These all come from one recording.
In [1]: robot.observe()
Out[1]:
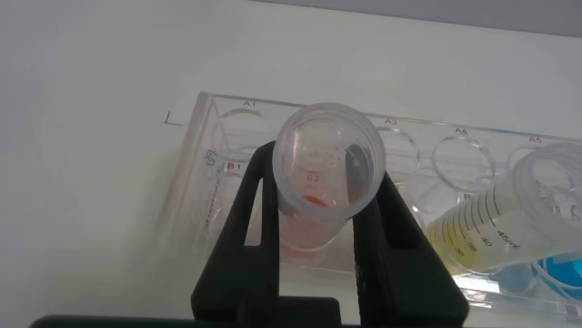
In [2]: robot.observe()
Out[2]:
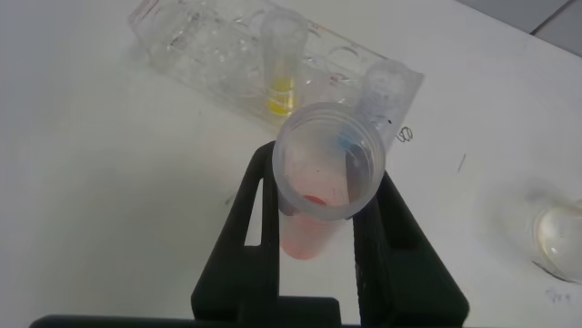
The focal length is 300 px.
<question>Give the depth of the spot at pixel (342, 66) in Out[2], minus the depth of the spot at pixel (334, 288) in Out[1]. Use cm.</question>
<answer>14.0 centimeters</answer>
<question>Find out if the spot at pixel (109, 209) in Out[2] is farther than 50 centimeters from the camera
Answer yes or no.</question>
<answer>No</answer>
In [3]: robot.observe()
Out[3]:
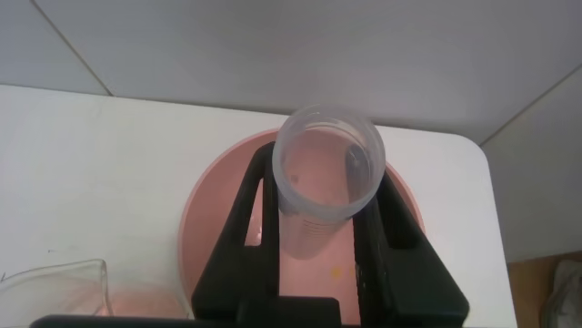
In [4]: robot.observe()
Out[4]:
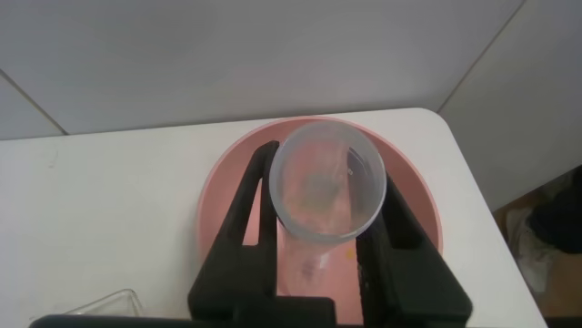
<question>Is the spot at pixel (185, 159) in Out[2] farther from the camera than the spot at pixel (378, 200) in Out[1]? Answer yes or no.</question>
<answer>Yes</answer>
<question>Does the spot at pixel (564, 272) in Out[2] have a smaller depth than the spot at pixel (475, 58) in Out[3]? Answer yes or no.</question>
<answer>No</answer>
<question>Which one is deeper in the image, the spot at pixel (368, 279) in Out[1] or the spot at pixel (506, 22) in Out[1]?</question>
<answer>The spot at pixel (506, 22) in Out[1]</answer>
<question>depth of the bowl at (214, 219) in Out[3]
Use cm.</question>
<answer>20.4 centimeters</answer>
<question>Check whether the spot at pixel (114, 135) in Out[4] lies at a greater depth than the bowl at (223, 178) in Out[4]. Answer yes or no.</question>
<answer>Yes</answer>
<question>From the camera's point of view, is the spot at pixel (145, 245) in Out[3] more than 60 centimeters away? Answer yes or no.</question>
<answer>No</answer>
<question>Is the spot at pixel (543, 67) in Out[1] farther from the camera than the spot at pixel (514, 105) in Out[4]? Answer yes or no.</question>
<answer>No</answer>
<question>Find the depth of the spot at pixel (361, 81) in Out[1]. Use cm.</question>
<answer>25.7 centimeters</answer>
